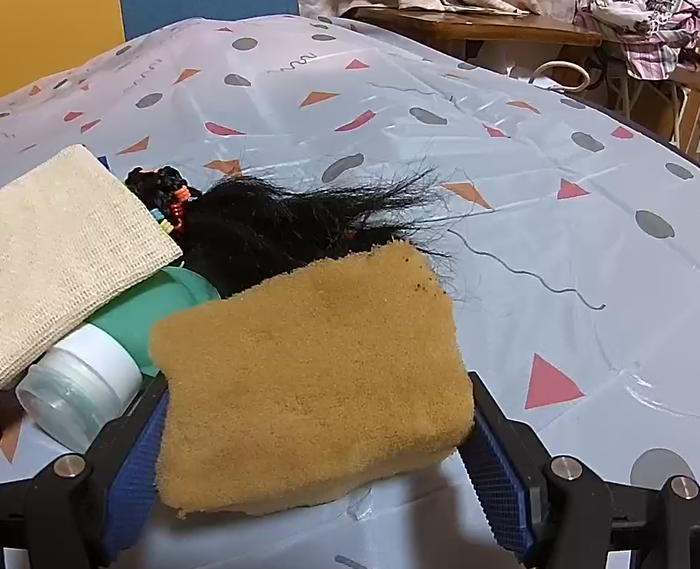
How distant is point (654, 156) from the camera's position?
1.094ft

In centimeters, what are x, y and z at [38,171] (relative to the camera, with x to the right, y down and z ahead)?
(-13.7, -4.8, 15.7)

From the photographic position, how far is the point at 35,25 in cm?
62.7

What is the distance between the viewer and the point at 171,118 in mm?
361

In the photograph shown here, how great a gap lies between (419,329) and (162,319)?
2.80 inches

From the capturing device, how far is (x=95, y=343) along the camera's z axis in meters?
0.13

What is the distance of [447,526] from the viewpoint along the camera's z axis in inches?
4.59

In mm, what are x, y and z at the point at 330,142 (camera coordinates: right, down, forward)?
(-14, -104, 314)

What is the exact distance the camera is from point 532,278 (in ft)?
0.68

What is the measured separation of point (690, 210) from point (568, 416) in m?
0.24

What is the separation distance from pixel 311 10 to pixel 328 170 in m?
0.95

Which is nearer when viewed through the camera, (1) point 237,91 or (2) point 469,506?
(2) point 469,506

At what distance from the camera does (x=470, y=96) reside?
39.9cm

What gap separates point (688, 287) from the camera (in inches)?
7.76

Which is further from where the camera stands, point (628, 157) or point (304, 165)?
point (628, 157)

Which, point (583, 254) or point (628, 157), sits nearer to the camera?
point (583, 254)

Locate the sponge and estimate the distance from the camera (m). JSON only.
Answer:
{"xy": [312, 373], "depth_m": 0.105}

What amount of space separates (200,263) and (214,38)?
43.4cm
